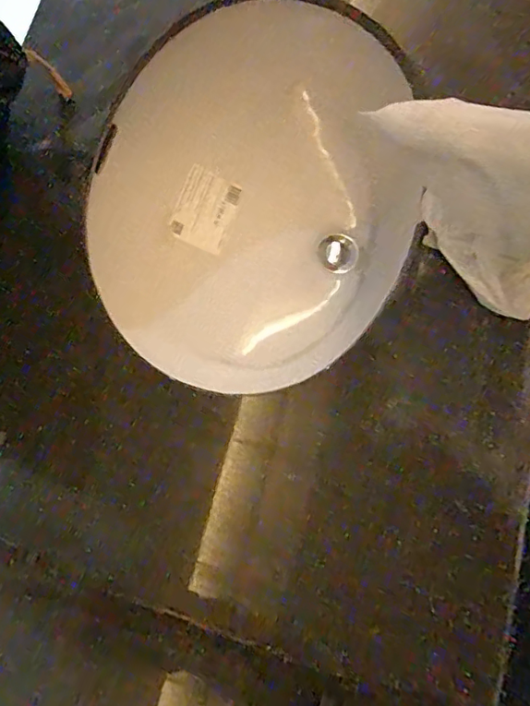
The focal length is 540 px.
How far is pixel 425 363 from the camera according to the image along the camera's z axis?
527 millimetres

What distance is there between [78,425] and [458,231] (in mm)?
395

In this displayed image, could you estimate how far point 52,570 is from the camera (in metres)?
0.495

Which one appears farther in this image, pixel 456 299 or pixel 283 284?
pixel 283 284

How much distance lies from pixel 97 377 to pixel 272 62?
0.434 metres

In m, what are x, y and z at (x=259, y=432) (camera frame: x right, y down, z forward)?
(-0.008, 0.068, 0.515)

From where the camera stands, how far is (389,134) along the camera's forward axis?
37.5cm

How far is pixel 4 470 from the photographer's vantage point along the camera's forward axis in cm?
49.8

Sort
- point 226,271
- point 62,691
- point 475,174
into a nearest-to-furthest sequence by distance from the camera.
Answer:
1. point 475,174
2. point 62,691
3. point 226,271

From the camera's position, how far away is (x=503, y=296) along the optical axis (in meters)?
0.513

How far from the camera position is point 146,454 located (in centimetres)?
51.4

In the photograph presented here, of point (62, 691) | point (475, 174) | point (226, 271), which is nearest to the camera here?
point (475, 174)

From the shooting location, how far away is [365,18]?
0.545m

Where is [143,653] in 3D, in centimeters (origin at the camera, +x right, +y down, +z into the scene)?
(-10.7, 24.8, 49.3)

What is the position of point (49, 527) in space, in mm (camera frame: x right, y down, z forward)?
(-200, 156, 501)

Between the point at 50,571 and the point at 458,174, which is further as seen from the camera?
the point at 50,571

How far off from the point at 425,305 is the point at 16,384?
39.5 cm

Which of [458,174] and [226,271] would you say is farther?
[226,271]

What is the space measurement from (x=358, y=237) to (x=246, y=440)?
0.352 meters

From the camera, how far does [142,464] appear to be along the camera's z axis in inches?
20.25

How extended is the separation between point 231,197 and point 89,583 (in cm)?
45.8

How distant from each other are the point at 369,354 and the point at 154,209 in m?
0.312

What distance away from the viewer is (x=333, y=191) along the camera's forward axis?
0.711 metres
